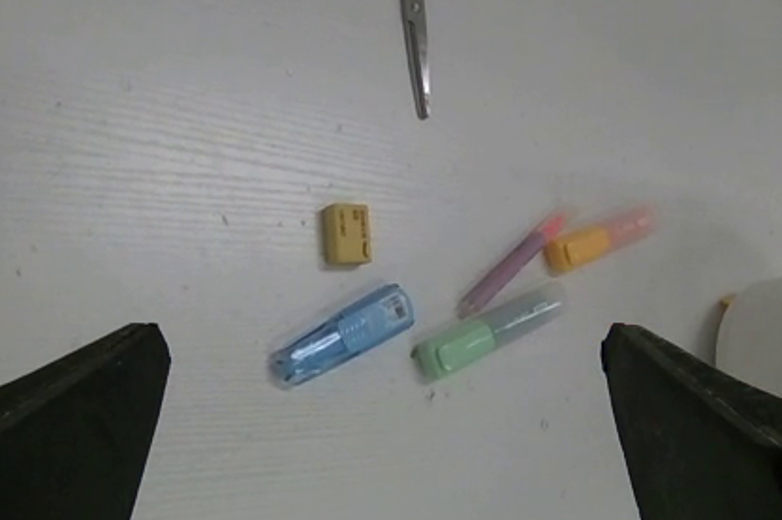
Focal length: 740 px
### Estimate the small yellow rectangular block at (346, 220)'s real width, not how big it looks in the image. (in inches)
1.0 inches

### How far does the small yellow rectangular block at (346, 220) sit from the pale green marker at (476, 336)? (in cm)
10.4 centimeters

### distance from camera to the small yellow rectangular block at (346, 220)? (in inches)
15.7 inches

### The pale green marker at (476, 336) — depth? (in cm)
43.1 centimeters

